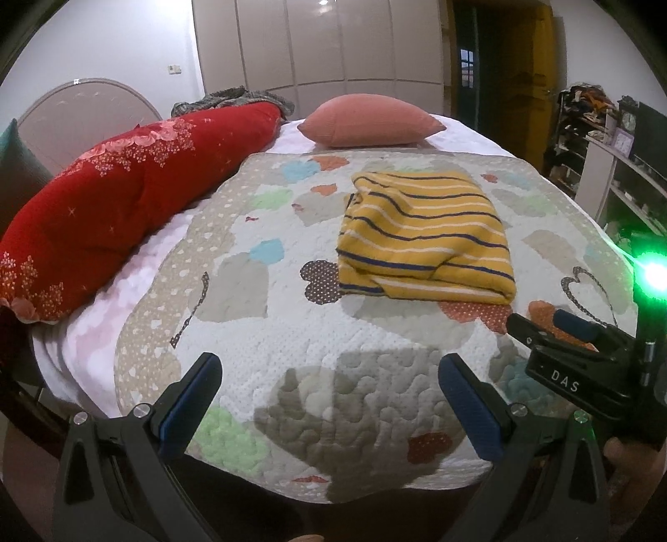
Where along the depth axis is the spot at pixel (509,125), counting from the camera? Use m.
2.096 metres.
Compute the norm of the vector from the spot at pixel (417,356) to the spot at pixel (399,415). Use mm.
54 millimetres.
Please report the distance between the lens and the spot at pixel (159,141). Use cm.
38.0 centimetres.
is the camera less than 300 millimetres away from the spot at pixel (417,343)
Yes.
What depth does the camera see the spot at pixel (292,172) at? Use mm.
557 millimetres.
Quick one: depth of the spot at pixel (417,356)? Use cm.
20.6 centimetres.
